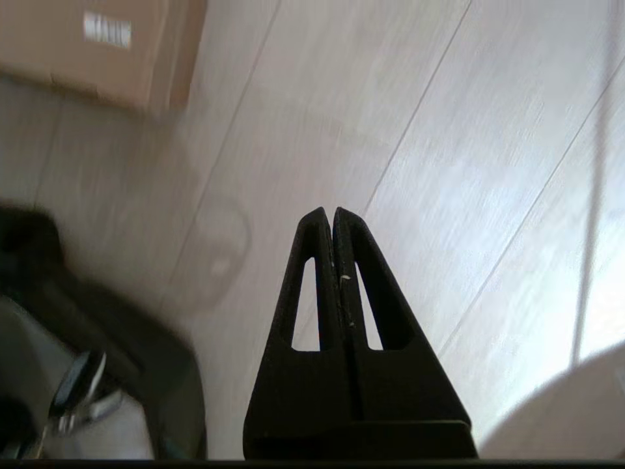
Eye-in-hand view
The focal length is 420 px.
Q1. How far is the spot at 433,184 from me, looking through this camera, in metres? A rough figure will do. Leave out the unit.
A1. 0.54

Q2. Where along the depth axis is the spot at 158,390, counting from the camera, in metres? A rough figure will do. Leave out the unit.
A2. 0.40

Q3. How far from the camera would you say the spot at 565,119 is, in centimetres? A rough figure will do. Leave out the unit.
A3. 52

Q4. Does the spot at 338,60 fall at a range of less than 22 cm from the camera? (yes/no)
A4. no

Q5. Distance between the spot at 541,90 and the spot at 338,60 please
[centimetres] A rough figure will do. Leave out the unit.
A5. 24

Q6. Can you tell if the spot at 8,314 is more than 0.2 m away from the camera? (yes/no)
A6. yes

